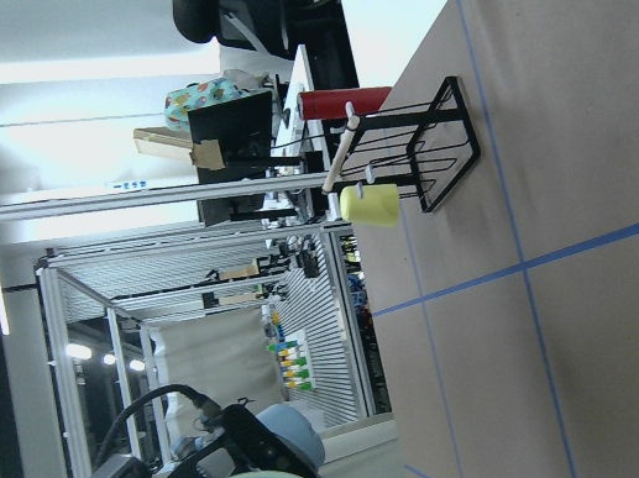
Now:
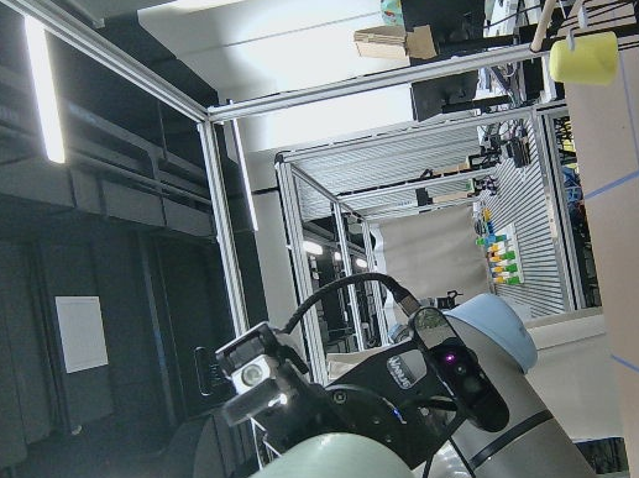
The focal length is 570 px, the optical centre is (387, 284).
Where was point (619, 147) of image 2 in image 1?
[402, 275]
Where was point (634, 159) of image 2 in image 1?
[416, 288]
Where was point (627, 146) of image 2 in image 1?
[409, 275]
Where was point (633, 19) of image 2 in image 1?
[409, 170]
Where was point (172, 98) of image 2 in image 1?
out of view
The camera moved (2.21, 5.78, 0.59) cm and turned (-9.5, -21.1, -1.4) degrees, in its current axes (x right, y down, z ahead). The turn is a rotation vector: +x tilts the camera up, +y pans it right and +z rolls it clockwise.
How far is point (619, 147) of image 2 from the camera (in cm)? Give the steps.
Match in image 1: (402, 275)
Lens distortion: small
Corrected for the turn = (402, 275) rotated by (9.5, 21.1, 1.4) degrees = (629, 177)
Parallax in y = 177 - 147 = 30 px
Pixels from centre = 177 - 284 = -107 px
Depth = (focal length * move down - pixels from centre * move ahead) / parallax = (570 * 5.78 - (-107) * 0.59) / 30 = (3294.6 - (-63.13)) / 30 = 3357.73 / 30 = 111.9 cm
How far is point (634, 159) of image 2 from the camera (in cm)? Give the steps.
Match in image 1: (416, 288)
Lens distortion: small
Corrected for the turn = (416, 288) rotated by (9.5, 21.1, 1.4) degrees = (645, 191)
Parallax in y = 191 - 159 = 32 px
Pixels from centre = 191 - 284 = -93 px
Depth = (focal length * move down - pixels from centre * move ahead) / parallax = (570 * 5.78 - (-93) * 0.59) / 32 = (3294.6 - (-54.87)) / 32 = 3349.47 / 32 = 104.7 cm
